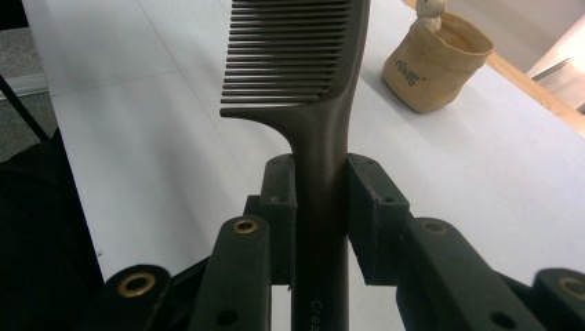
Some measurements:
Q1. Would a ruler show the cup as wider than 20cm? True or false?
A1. false

